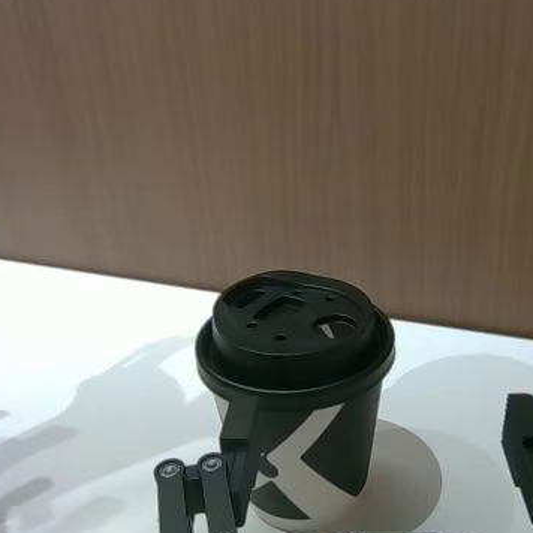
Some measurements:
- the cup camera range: 0.243 m
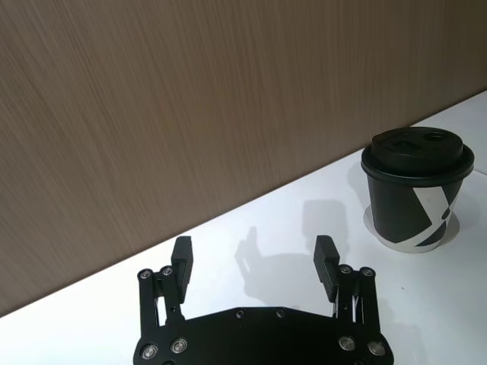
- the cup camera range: 0.242 m
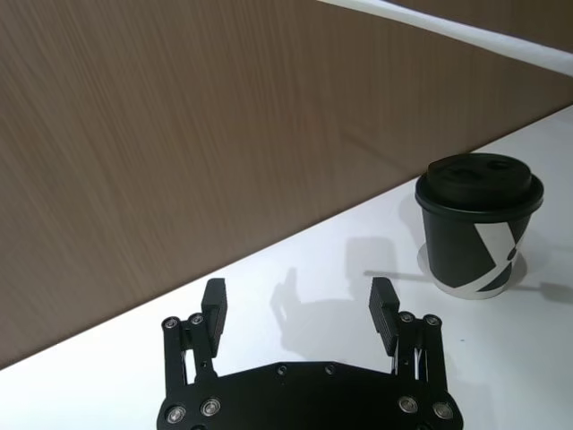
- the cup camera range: 0.247 m
